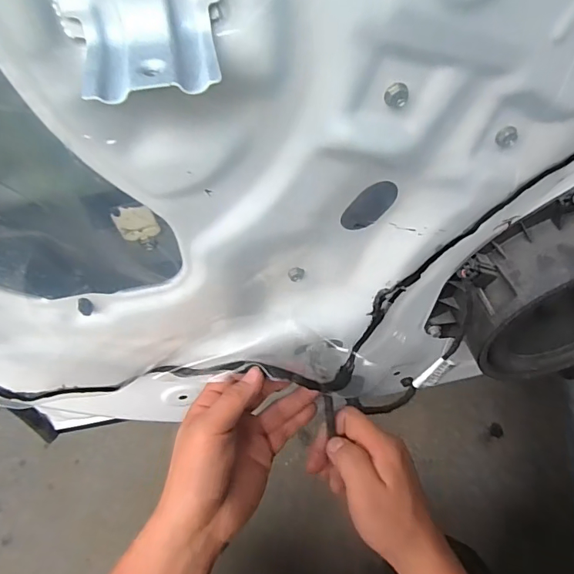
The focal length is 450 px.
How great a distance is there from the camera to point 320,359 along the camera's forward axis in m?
0.41

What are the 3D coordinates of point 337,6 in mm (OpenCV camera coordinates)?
(23, -123, 194)

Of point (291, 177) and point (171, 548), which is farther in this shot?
point (171, 548)

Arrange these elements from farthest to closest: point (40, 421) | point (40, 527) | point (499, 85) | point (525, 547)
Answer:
point (40, 527) → point (525, 547) → point (40, 421) → point (499, 85)

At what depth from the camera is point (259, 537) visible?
0.83 m

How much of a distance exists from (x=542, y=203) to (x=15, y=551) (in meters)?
1.04

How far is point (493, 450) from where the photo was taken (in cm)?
89.4

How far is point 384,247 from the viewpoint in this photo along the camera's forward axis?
347 millimetres

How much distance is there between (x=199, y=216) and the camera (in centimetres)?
28.3

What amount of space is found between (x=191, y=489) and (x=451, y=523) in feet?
2.33

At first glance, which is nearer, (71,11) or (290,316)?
(71,11)

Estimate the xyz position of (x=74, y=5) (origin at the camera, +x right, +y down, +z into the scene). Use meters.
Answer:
(-0.085, -0.113, 0.182)

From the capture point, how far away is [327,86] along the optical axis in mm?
228

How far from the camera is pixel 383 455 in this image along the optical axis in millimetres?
338

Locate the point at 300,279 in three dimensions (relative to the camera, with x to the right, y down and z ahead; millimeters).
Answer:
(12, -7, 365)

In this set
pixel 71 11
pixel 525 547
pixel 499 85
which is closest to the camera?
pixel 71 11

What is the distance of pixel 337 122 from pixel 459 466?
2.791ft

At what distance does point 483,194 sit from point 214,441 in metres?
0.25

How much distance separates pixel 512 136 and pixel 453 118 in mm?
45

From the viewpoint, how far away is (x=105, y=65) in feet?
0.59

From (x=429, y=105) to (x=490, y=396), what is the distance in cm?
88.4

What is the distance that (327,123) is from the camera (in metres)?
0.24

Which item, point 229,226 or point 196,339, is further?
point 196,339
